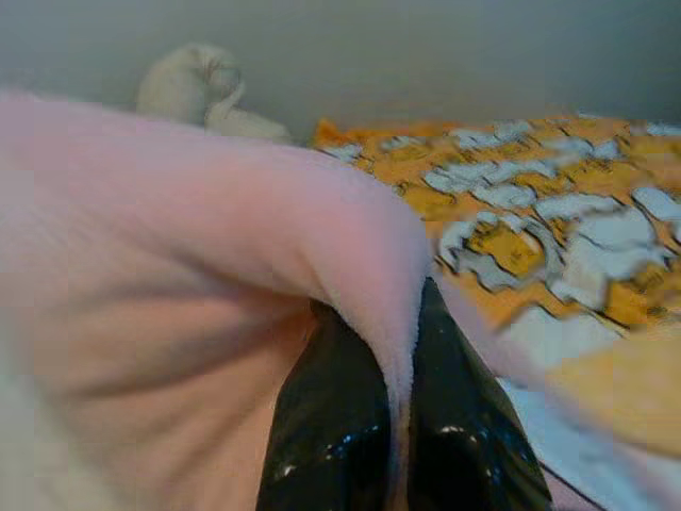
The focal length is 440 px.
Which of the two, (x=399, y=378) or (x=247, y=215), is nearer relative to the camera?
(x=399, y=378)

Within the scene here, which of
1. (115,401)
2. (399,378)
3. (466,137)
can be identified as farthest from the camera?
(466,137)

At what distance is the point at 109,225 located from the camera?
0.105 m

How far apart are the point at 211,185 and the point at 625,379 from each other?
0.381 meters

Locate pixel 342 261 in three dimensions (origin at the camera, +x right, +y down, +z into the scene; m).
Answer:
(0.000, 0.001, 0.069)

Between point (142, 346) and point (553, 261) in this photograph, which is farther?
point (553, 261)

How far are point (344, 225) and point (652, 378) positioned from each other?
382 millimetres

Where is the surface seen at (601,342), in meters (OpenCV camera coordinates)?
(0.237, 0.079, 0.397)

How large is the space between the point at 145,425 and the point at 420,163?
909mm

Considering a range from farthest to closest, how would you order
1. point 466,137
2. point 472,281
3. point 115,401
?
point 466,137, point 472,281, point 115,401

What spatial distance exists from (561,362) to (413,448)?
1.239ft

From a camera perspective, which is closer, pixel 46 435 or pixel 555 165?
pixel 46 435

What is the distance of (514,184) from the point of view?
79.2 cm

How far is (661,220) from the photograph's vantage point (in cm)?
60.0

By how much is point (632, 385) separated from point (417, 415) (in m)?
0.369

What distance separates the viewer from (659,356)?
360 millimetres

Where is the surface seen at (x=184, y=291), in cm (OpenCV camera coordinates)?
(-3.6, 0.8, 9.8)

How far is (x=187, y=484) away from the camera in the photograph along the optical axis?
0.335ft

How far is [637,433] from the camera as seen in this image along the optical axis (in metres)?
0.317

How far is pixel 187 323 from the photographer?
99 millimetres

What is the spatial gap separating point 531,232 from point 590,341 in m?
0.243

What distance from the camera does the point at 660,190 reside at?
0.694 meters

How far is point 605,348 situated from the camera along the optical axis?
0.383 m
